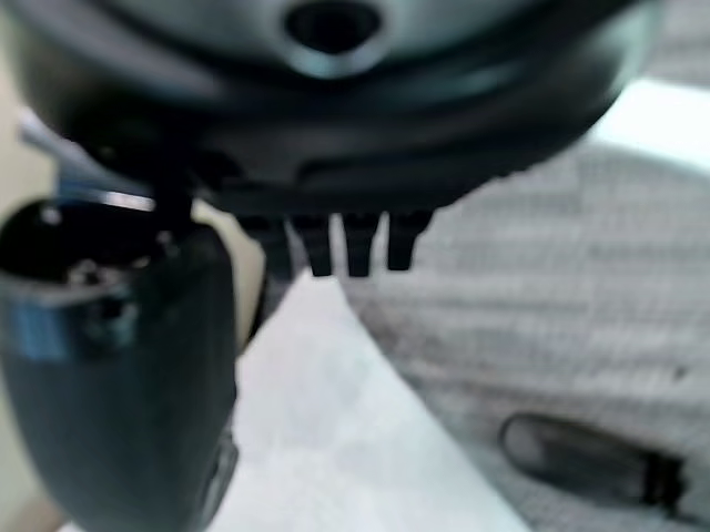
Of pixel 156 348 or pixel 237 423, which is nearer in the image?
pixel 156 348

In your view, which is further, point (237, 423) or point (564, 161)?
point (564, 161)

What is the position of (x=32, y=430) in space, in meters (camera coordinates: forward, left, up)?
(0.073, 0.071, -0.034)

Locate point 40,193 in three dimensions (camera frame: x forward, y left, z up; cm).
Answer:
(20.0, 18.8, 5.0)

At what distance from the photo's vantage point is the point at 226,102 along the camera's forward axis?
0.150 ft

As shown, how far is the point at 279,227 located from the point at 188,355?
47 mm

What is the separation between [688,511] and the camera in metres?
0.243

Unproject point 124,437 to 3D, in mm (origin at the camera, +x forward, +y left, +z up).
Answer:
(77, 53, -37)

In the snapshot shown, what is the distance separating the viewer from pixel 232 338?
10.3 centimetres

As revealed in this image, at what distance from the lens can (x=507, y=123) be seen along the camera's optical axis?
50 mm

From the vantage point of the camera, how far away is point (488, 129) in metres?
0.051

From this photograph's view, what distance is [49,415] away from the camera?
2.75 inches

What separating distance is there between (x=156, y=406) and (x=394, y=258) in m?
0.089

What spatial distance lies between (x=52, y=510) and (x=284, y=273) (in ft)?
0.733

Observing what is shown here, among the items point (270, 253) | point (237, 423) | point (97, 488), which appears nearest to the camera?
point (97, 488)

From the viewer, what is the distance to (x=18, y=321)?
0.199ft

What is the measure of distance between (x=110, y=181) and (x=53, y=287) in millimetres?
23

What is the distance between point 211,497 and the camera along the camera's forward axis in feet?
0.392

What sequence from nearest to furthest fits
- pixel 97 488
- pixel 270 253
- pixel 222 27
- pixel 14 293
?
1. pixel 222 27
2. pixel 14 293
3. pixel 97 488
4. pixel 270 253

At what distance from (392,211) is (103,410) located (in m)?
0.076

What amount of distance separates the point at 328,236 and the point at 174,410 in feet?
0.220

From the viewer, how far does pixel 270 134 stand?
0.050 m
